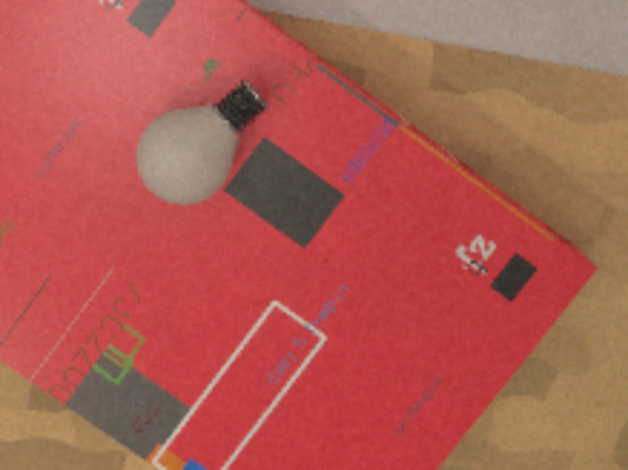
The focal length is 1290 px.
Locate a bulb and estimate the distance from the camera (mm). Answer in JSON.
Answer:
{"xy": [196, 144], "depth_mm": 412}

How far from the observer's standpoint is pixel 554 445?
1.656 ft

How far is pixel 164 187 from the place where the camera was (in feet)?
1.365

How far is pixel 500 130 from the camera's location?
47.7 centimetres

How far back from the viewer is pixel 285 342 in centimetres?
45.8

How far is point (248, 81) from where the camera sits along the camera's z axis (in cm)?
42.3

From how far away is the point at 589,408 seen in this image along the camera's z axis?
0.502 metres

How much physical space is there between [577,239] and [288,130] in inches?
4.84

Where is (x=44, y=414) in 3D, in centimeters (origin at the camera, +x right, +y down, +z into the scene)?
(-10.3, 6.8, 49.6)

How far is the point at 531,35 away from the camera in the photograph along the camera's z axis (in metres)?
0.472

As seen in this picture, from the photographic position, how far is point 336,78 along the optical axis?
438 mm

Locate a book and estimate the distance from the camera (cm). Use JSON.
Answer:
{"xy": [236, 299], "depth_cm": 45.4}

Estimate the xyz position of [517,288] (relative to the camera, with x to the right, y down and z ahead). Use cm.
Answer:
(7.1, 1.8, 45.6)
